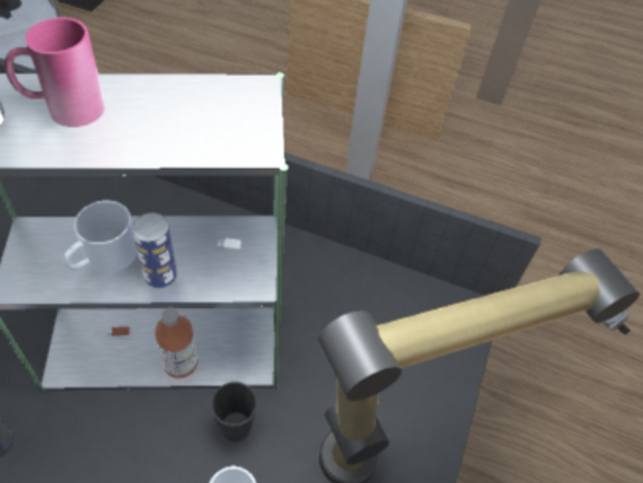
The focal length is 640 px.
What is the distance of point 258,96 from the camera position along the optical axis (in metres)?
0.852

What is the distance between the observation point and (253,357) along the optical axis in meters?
1.304

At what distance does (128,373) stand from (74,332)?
0.152m

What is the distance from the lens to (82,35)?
0.752 metres

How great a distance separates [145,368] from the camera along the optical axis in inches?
50.04

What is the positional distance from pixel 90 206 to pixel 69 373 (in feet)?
1.361

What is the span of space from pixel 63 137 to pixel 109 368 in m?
0.625

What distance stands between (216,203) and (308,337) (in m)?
0.423

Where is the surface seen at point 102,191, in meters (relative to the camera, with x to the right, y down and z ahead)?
(-0.541, -0.124, 1.555)

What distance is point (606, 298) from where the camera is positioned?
98.2 cm

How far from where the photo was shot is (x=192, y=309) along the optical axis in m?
1.360

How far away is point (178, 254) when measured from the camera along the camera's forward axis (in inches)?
41.95

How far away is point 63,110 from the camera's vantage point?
0.771m

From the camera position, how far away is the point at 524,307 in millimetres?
930

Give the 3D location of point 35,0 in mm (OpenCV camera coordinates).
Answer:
(-1061, -892, 2289)

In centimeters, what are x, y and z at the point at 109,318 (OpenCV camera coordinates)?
(-44.6, 16.2, 133.1)
